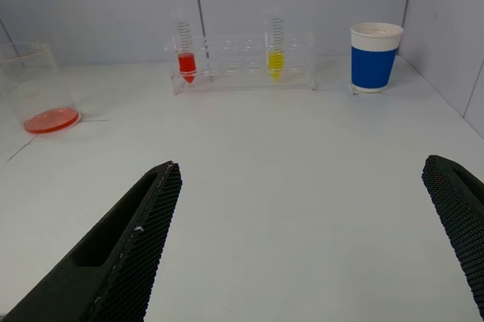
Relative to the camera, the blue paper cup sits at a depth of 46 cm.
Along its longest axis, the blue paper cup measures 11 cm.
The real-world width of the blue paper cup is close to 6 cm.
